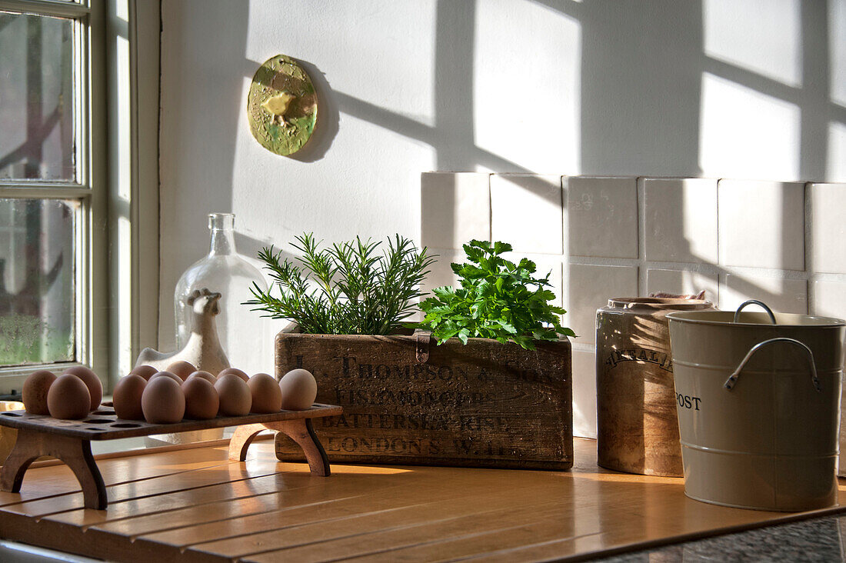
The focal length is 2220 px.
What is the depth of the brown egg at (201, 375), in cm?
267.5
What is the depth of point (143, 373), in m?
2.710
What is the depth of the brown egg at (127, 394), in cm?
260.7
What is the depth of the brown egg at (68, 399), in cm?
258.9
